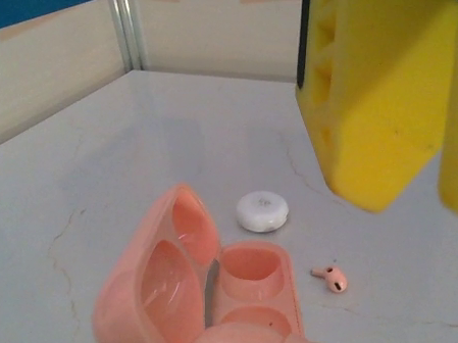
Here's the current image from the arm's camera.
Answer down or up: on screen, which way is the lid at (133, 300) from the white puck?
down
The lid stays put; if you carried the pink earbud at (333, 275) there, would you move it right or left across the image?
left
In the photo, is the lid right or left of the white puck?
left
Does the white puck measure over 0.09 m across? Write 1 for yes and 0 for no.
0
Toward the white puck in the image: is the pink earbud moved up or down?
up
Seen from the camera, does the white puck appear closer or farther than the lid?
farther
